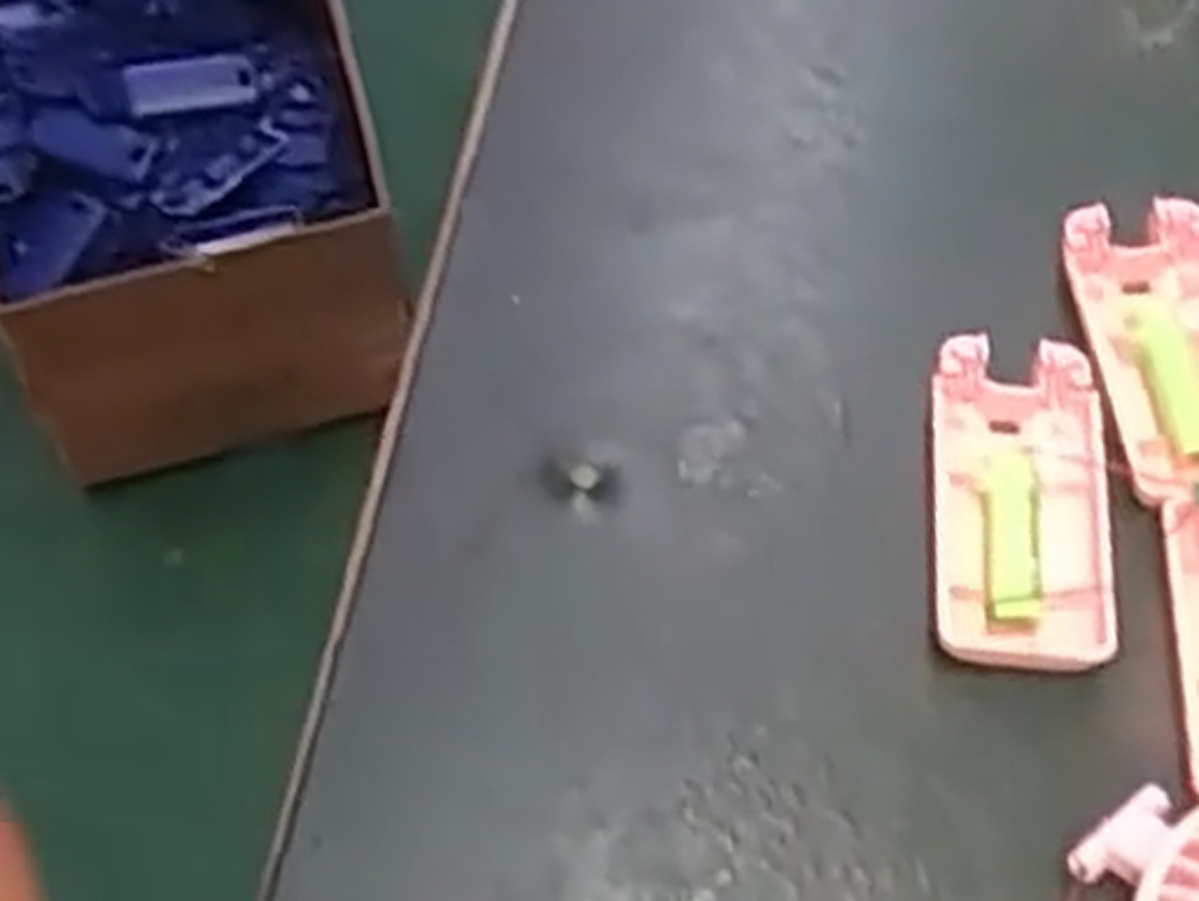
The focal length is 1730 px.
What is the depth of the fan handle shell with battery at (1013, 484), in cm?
46.2
